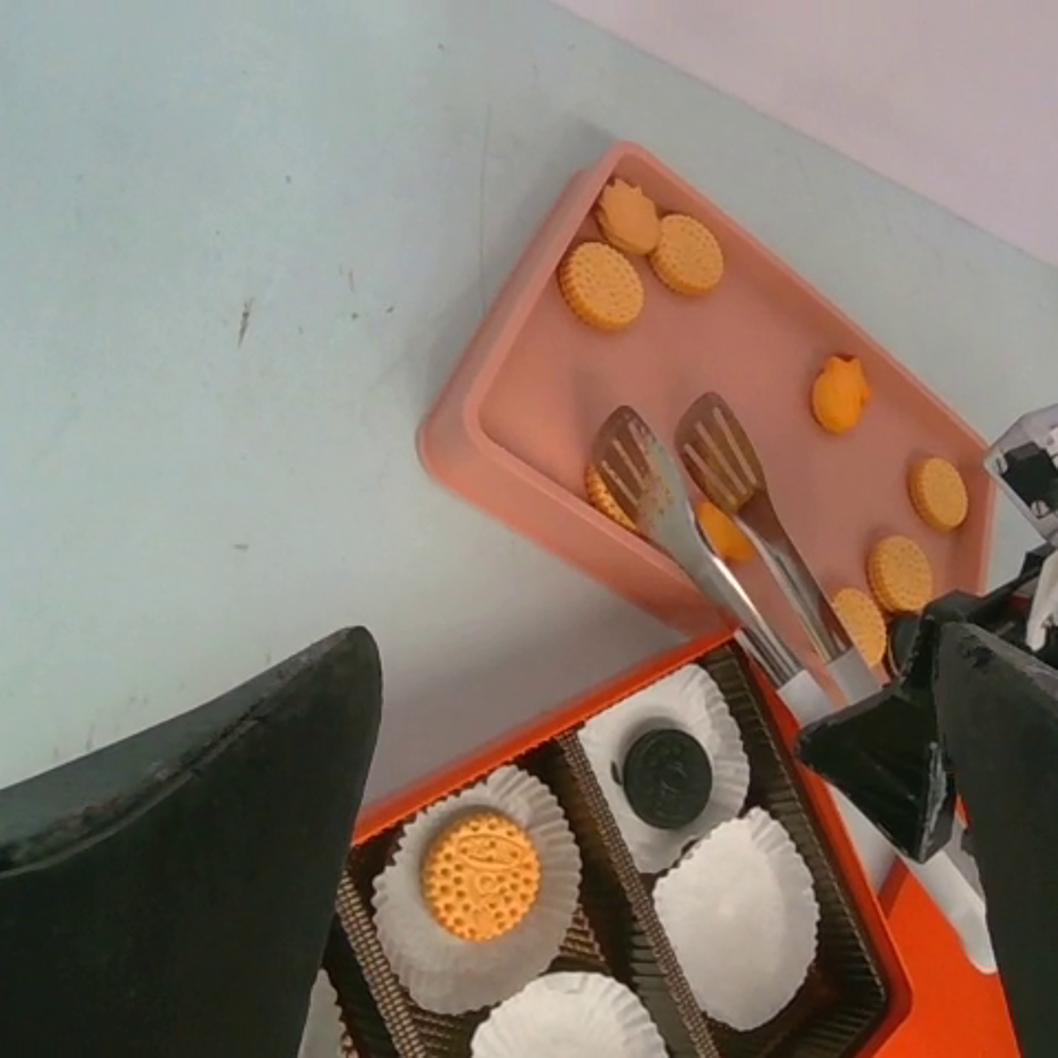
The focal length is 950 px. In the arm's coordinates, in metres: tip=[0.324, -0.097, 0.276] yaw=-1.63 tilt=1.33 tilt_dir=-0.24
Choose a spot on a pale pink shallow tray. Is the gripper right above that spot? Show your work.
Pale pink shallow tray: pixel (547, 373)
Going straight down, the gripper lands at: (251, 803)
Gap right in the image ≈ 0.105 m
Gap up in the image ≈ 0.212 m
Image right, in the arm's axes = (cos(yaw), sin(yaw)) = (cos(-1.63), sin(-1.63)) = (-0.059, -0.998)
Image up, in the arm's axes = (-sin(yaw), cos(yaw)) = (0.998, -0.059)
Move = gap right × image right + gap up × image up = 0.105 × (-0.059, -0.998) + 0.212 × (0.998, -0.059) = (0.205, -0.117) m
Goal = tip + move = (0.324, -0.097) + (0.205, -0.117) = (0.529, -0.214) m
Length of the move = √(0.205² + (-0.117)²) = 0.236 m
Lined up (within 0.02 m)? 0.236 ≥ 0.02, so no
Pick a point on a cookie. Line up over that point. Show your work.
Cookie: pixel (483, 860)
Going straight down, the gripper lands at: (251, 803)
Gap right in the image ≈ 0.089 m
Gap up in the image ≈ -0.018 m
Image right, in the arm's axes = (cos(yaw), sin(yaw)) = (cos(-1.63), sin(-1.63)) = (-0.059, -0.998)
Image up, in the arm's axes = (-sin(yaw), cos(yaw)) = (0.998, -0.059)
Move = gap right × image right + gap up × image up = 0.089 × (-0.059, -0.998) + (-0.018) × (0.998, -0.059) = (-0.023, -0.088) m
Goal = tip + move = (0.324, -0.097) + (-0.023, -0.088) = (0.301, -0.185) m
Length of the move = √((-0.023)² + (-0.088)²) = 0.091 m
Already lined up (within 0.02 m)? 0.091 ≥ 0.02, so no
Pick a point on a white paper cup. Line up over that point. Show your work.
White paper cup: pixel (735, 902)
Going straight down, the gripper lands at: (251, 803)
Gap right in the image ≈ 0.227 m
Gap up in the image ≈ -0.034 m
Image right, in the arm's axes = (cos(yaw), sin(yaw)) = (cos(-1.63), sin(-1.63)) = (-0.059, -0.998)
Image up, in the arm's axes = (-sin(yaw), cos(yaw)) = (0.998, -0.059)
Move = gap right × image right + gap up × image up = 0.227 × (-0.059, -0.998) + (-0.034) × (0.998, -0.059) = (-0.047, -0.225) m
Goal = tip + move = (0.324, -0.097) + (-0.047, -0.225) = (0.277, -0.322) m
Length of the move = √((-0.047)² + (-0.225)²) = 0.230 m
Already lined up (within 0.02 m)? 0.230 ≥ 0.02, so no
